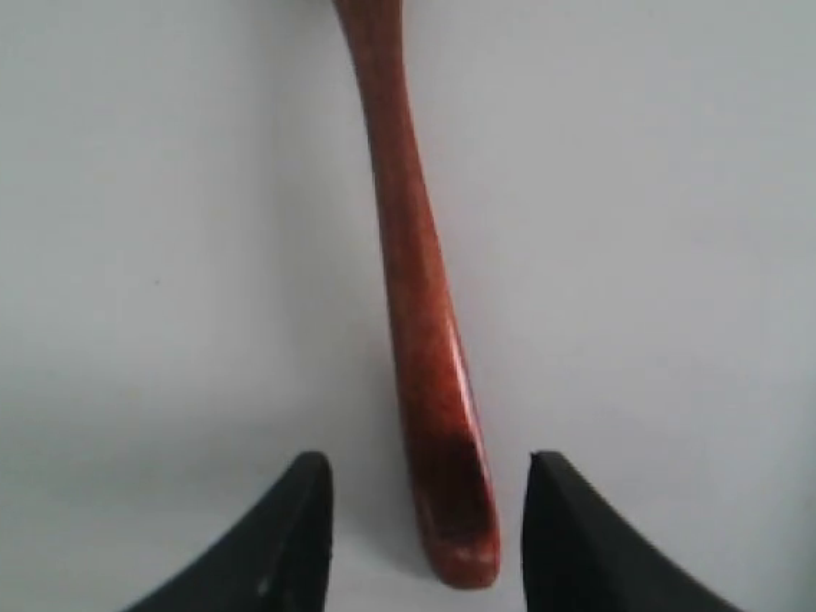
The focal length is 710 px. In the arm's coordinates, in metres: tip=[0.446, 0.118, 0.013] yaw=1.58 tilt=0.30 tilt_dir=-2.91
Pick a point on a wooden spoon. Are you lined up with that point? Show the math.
Wooden spoon: at (448, 473)
Going straight down, the gripper lands at: (435, 483)
Error right in the image ≈ 0.002 m
Error up in the image ≈ 0.002 m
Image right, in the arm's axes = (cos(yaw), sin(yaw)) = (cos(1.58), sin(1.58)) = (-0.009, 1.000)
Image up, in the arm's axes = (-sin(yaw), cos(yaw)) = (-1.000, -0.009)
Move = error right · image right + error up · image up = 0.002 · (-0.009, 1.000) + 0.002 · (-1.000, -0.009) = (-0.002, 0.002) m
Goal = tip + move = (0.446, 0.118) + (-0.002, 0.002) = (0.444, 0.120) m
Length of the move = √((-0.002)² + 0.002²) = 0.003 m
Lined up (within 0.02 m)? 0.003 < 0.02, so yes
